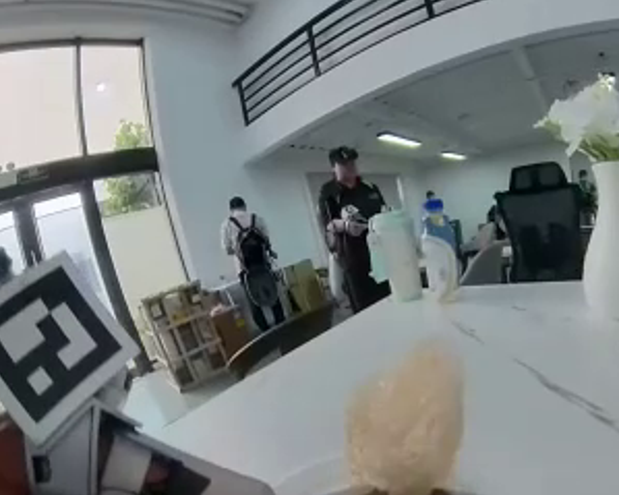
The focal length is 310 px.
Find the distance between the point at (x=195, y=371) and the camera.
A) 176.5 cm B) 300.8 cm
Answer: B
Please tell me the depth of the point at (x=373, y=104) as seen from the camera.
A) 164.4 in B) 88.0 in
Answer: A
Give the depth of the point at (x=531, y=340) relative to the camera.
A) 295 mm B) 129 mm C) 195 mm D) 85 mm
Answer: A
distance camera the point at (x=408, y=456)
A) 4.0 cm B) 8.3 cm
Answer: B
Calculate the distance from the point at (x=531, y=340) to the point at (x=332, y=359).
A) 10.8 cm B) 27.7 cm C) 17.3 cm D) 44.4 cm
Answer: B
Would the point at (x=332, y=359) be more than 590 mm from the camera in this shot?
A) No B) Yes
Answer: A
